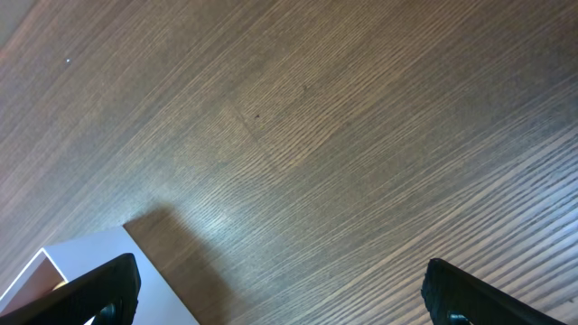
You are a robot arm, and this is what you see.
The photo places the point at x=359, y=215 at a depth of 0.280 metres.
Looking through the camera, the point at x=481, y=165 is about 0.254 metres away.
The distance from the camera to the point at x=341, y=301 comes out to 0.285 metres.
Of the point at x=167, y=48 and the point at x=551, y=245, the one nearer the lens is the point at x=551, y=245.
Of the point at x=423, y=185 and the point at x=56, y=48, the more remote from the camera is the point at x=56, y=48.
